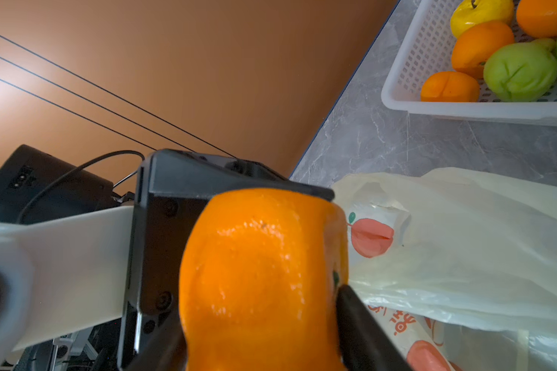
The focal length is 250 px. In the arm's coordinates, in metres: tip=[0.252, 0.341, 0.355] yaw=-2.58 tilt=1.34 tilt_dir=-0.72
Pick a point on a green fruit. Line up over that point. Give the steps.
Green fruit: at (523, 66)
Going straight down, the gripper lands at: (530, 368)
Offset right in the image ≈ 0.156 m (measured parallel to the ground, though from here the point appears left of the landing spot)
Offset up in the image ≈ 0.261 m
Image right, in the arm's axes = (cos(yaw), sin(yaw)) = (cos(-2.58), sin(-2.58)) = (-0.846, -0.533)
Image up, in the arm's axes = (-sin(yaw), cos(yaw)) = (0.533, -0.846)
Move = offset right × image right + offset up × image up = 0.156 × (-0.846, -0.533) + 0.261 × (0.533, -0.846) = (0.007, -0.304) m
New position = tip + move = (0.252, 0.341) + (0.007, -0.304) = (0.259, 0.037) m
Distance to move = √(0.007² + (-0.304)²) = 0.304 m
Lined up to begin with (within 0.02 m)? 0.304 ≥ 0.02, so no
